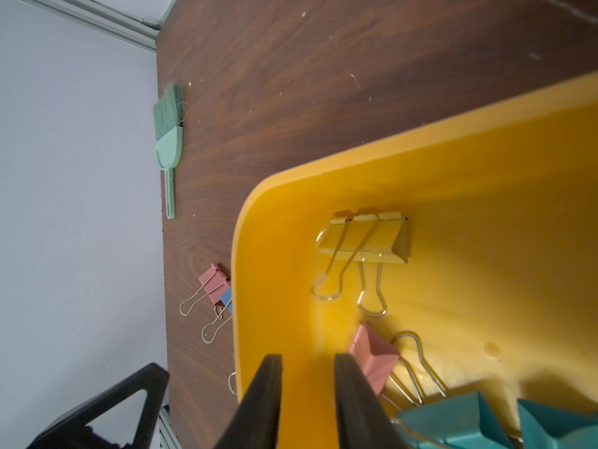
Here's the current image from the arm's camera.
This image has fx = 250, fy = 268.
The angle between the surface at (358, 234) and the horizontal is 39°.
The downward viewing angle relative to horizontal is 44°.
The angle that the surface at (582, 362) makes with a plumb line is 88°.
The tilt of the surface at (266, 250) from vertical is 11°.
